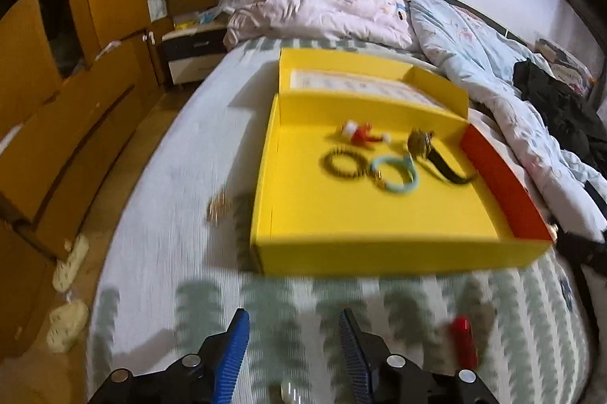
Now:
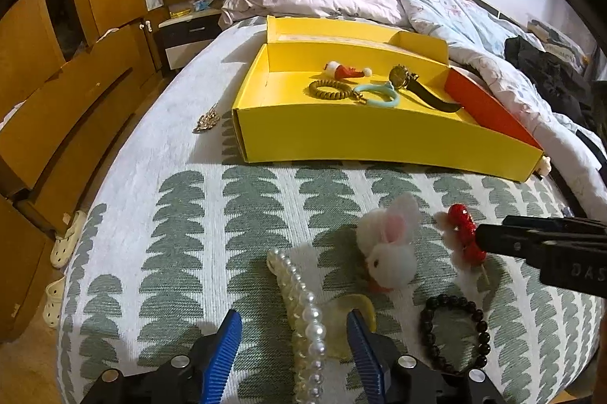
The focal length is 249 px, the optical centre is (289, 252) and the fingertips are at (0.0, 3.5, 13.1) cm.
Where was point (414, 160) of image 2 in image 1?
[427, 270]
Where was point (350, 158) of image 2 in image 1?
[367, 274]
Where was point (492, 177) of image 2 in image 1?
[498, 270]
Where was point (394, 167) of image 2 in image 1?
[407, 273]
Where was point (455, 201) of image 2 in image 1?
[459, 308]
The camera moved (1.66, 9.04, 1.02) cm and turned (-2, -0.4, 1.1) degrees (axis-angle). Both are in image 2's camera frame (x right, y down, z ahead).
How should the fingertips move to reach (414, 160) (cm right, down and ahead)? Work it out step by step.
In image 1: (427, 270)
Lens distortion: too large to triangulate
Depth: about 19.2 cm
Right of the camera: about 11.1 cm
Down from the camera: about -8.2 cm
From the fingertips = (right, down, depth) - fingertips = (11.1, -8.2, 19.2) - (0.0, 3.5, 13.1) = (11.1, -11.7, 6.1) cm
Between the fingers? no
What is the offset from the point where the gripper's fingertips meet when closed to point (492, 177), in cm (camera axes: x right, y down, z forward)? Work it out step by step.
In image 1: (498, 270)
Lens distortion: too large to triangulate
Depth: about 19.2 cm
Right of the camera: about 21.7 cm
Down from the camera: about -8.0 cm
From the fingertips = (right, down, depth) - fingertips = (21.7, -8.0, 19.2) - (0.0, 3.5, 13.1) = (21.7, -11.5, 6.1) cm
Between the fingers? no
